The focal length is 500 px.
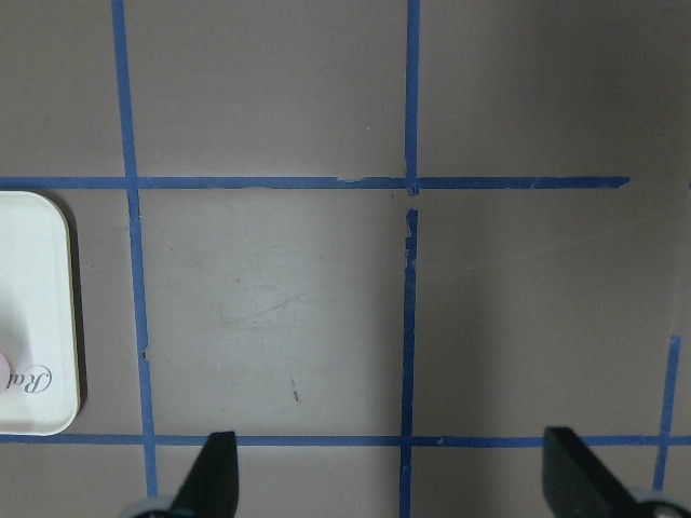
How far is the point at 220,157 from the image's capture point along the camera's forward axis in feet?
1.401

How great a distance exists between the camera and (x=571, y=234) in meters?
0.436

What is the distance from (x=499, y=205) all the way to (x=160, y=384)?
1.137 feet

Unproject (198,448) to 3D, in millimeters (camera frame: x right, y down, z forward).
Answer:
(-143, 178, 475)

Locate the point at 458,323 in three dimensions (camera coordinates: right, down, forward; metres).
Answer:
(0.099, 0.056, 0.451)

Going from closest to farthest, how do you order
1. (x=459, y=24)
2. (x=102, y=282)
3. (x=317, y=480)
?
(x=459, y=24) < (x=102, y=282) < (x=317, y=480)

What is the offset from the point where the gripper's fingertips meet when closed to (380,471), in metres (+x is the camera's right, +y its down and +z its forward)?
(0.018, 0.143, 0.317)

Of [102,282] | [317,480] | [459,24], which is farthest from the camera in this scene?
[317,480]

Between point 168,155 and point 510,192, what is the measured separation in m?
0.294

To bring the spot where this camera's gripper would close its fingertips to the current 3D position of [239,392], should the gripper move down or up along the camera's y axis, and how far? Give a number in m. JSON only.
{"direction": "down", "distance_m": 0.064}

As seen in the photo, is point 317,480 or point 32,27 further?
point 317,480

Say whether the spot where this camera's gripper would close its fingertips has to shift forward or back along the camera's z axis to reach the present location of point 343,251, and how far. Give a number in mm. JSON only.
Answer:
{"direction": "forward", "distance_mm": 280}

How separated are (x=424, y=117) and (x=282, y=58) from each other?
0.127 m

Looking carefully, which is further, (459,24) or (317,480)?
(317,480)

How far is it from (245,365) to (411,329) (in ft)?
0.510

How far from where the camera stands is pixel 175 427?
0.471 metres

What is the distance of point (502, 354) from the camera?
45.6 cm

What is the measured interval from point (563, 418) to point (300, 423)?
0.803ft

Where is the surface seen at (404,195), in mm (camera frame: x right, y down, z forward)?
(48, -56, 431)

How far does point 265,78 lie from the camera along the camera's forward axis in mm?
415

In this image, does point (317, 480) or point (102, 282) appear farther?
point (317, 480)

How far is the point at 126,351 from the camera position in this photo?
1.504 ft

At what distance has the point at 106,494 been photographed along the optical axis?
484 mm

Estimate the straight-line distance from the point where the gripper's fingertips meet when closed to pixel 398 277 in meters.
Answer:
0.289

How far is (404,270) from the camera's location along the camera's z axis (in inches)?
17.44

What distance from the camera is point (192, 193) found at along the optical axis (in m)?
0.433

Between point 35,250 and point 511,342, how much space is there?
16.99 inches
